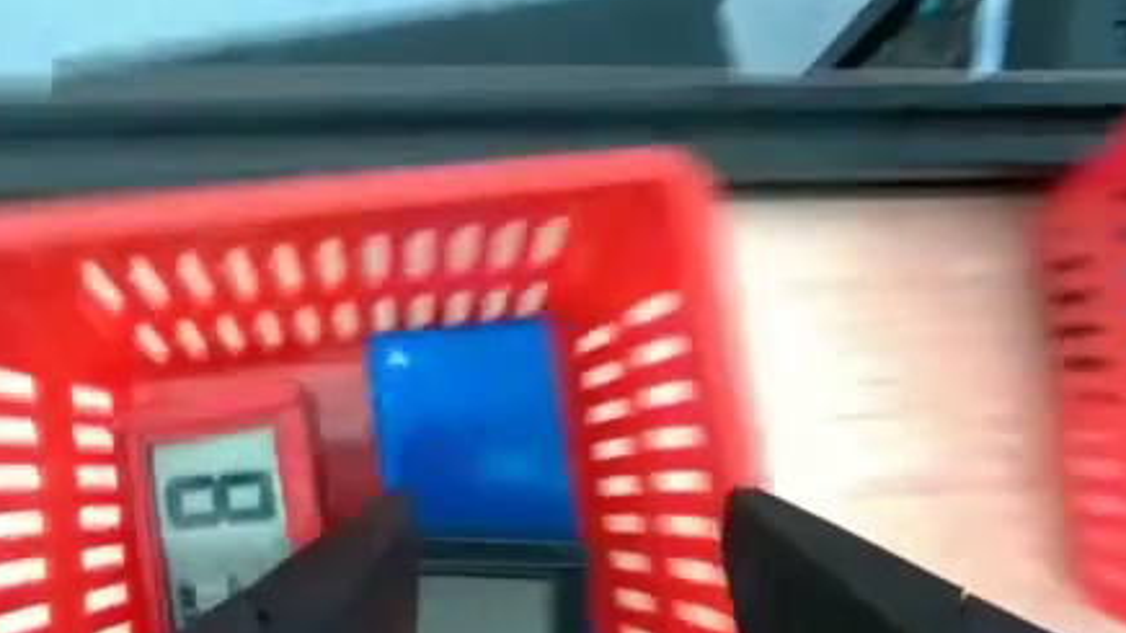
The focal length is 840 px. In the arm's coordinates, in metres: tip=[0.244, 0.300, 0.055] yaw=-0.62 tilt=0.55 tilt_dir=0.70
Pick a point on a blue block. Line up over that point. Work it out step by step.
Blue block: at (471, 425)
Spot straight below the gripper: (522, 518)
Offset right in the image ≈ -0.008 m
Offset up in the image ≈ 0.016 m
Image right, in the arm's axes = (cos(yaw), sin(yaw)) = (cos(-0.62), sin(-0.62)) = (0.814, -0.581)
Image up, in the arm's axes = (-sin(yaw), cos(yaw)) = (0.581, 0.814)
Move = offset right · image right + offset up · image up = -0.008 · (0.814, -0.581) + 0.016 · (0.581, 0.814) = (0.003, 0.018) m
Target = tip + move = (0.244, 0.300) + (0.003, 0.018) = (0.247, 0.318) m
Distance to move = √(0.003² + 0.018²) = 0.018 m
Already lined up (within 0.02 m)? 0.018 < 0.02, so yes
